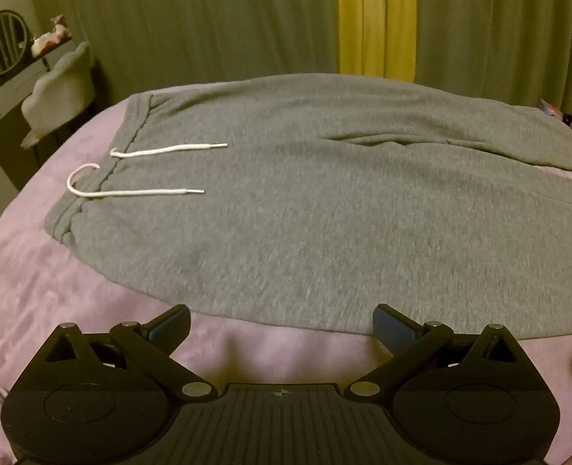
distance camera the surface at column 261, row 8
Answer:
36.9 in
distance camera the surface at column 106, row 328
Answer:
8.2 in
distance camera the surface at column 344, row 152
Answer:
12.6 in
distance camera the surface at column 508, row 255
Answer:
8.7 in
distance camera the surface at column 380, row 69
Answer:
42.5 in
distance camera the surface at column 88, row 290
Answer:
9.4 in
